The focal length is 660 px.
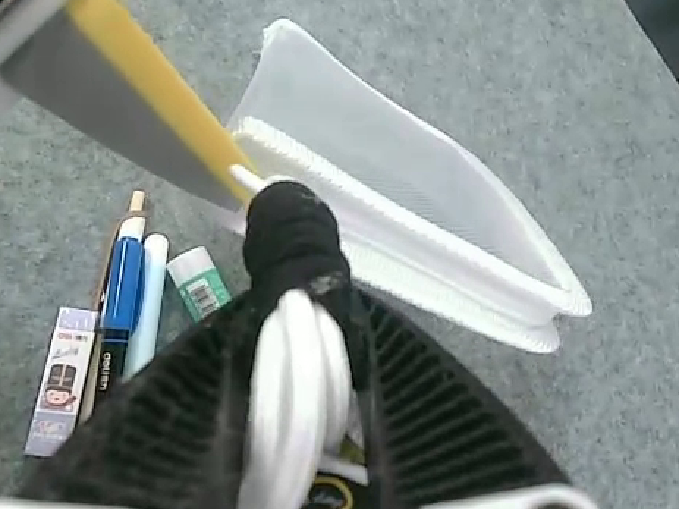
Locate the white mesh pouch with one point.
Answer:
(406, 200)

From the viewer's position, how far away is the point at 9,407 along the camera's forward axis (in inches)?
11.05

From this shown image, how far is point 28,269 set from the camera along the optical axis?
29.5 cm

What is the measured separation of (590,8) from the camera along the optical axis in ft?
1.481

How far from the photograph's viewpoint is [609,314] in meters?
0.392

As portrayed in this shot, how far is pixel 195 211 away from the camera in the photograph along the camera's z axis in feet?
1.065

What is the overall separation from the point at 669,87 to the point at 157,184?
35.7cm

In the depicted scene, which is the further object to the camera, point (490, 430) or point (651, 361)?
point (651, 361)

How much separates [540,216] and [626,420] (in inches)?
4.87

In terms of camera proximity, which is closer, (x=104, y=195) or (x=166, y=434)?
(x=166, y=434)

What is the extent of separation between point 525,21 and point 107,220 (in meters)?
0.292

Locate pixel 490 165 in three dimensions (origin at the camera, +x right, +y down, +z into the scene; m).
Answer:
(0.089, -0.053, 0.390)

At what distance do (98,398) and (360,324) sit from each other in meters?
0.192

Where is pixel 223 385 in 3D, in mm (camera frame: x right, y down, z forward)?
(-18, 20, 105)

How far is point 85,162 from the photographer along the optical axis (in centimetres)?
31.4

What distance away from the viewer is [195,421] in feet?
0.318

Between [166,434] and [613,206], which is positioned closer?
[166,434]

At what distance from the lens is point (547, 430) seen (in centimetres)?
35.9
